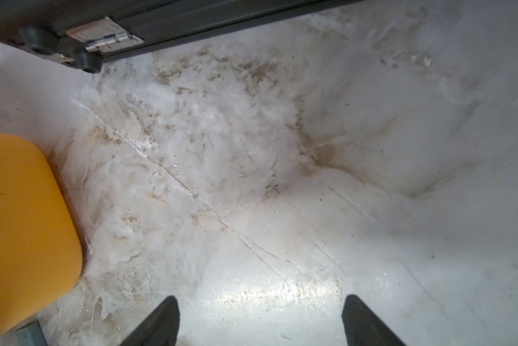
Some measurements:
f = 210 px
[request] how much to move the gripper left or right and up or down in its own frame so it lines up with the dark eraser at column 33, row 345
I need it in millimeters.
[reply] 246 millimeters to the left / 155 millimeters down
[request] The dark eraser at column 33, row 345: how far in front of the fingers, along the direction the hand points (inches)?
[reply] About 2.6 inches
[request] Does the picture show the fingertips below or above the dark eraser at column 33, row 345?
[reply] Above
